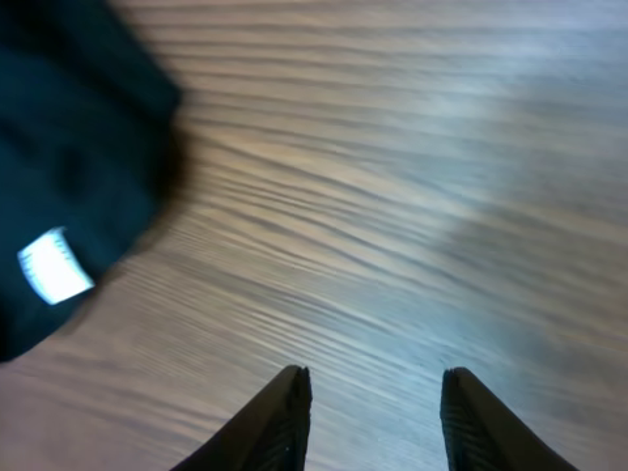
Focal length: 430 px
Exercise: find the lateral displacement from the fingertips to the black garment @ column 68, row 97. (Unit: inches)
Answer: left by 5.4 inches
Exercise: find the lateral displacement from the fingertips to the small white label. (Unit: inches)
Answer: left by 6.8 inches
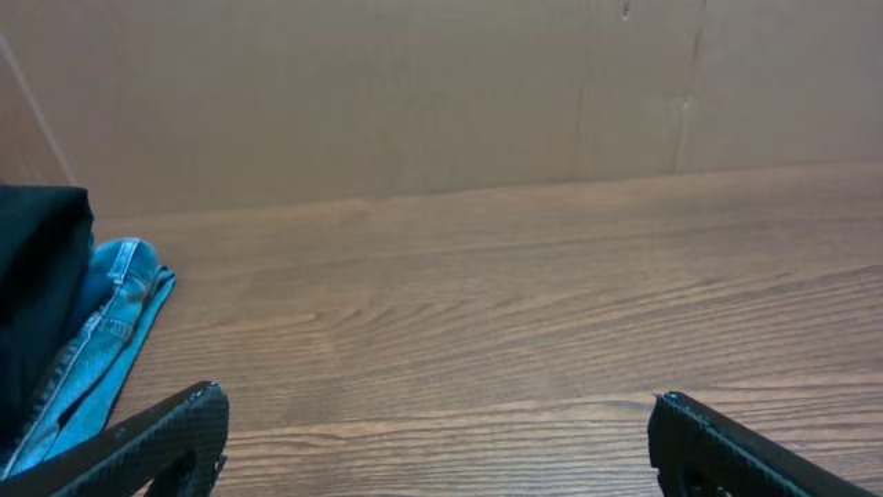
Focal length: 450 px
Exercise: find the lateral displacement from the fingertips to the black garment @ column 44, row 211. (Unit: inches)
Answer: left by 10.6 inches
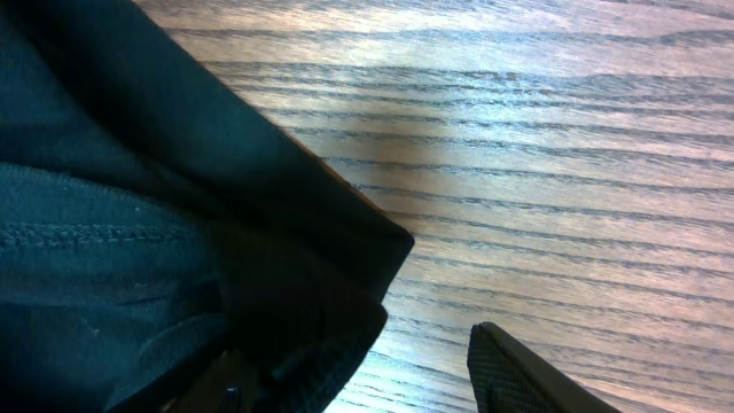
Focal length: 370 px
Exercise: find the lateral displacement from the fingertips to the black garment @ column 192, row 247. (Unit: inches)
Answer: left by 2.4 inches
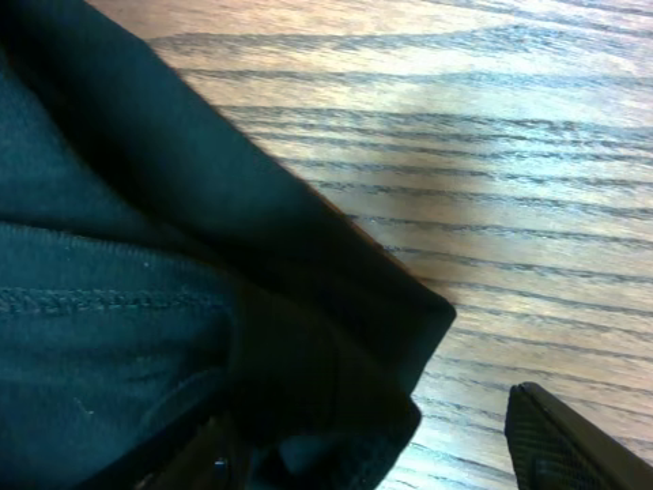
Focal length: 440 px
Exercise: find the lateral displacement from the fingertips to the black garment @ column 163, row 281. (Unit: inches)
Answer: left by 2.4 inches
